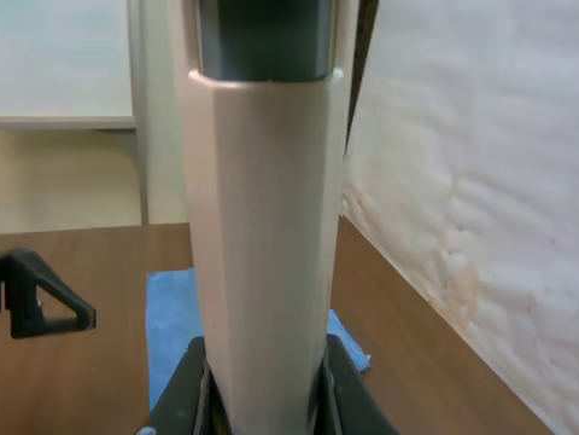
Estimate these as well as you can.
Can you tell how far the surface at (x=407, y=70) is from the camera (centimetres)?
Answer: 77.7 cm.
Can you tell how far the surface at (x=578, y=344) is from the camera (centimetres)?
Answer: 48.9 cm.
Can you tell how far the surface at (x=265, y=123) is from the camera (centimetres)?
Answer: 5.3 cm.
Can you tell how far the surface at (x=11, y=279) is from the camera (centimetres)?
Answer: 27.8 cm.
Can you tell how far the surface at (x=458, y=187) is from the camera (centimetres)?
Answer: 65.8 cm.
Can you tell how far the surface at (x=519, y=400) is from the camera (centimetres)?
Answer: 55.3 cm.
